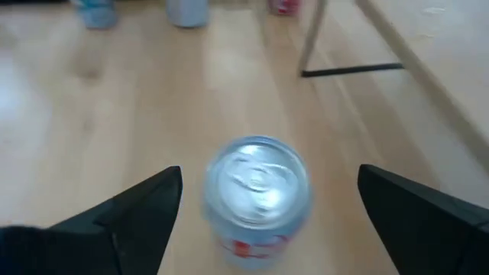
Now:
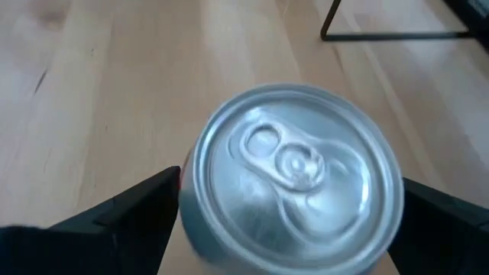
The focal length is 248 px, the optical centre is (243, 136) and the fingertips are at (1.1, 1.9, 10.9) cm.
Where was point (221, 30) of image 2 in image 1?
[219, 74]
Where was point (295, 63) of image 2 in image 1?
[279, 96]
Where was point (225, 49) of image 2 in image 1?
[223, 90]
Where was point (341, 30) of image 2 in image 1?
[318, 66]
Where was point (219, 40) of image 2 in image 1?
[219, 83]
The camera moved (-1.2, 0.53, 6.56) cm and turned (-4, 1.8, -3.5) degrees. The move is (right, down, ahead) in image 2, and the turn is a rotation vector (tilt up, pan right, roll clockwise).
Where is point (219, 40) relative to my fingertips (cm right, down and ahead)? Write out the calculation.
Match in image 1: (219, 83)
Lens distortion: small
Corrected for the turn = (219, 83) rotated by (4, -1.8, 3.5) degrees = (215, 63)
Shift in y = 63 − 40 = 23 px
Pixels from centre = 63 − 136 = -73 px
Depth = (focal length × move down − pixels from centre × move ahead) ÷ shift = (248 × 0.53 − (-73) × 6.56) ÷ 23 = (131.44 − (-478.88)) ÷ 23 = 610.32 ÷ 23 = 26.5 cm
Right of the camera = (x − centre x) × depth ÷ focal length = (219 − 243) × 26.5 ÷ 248 = -2.6 cm
Down from the camera = (y − centre y) × depth ÷ focal length = (40 − 136) × 26.5 ÷ 248 = -10.3 cm
From the fingertips = (right, down, depth) − fingertips = (-2.6, -10.3, 26.5) − (1.1, 1.9, 10.9) = (-3.7, -12.2, 15.6) cm
Between the fingers? no
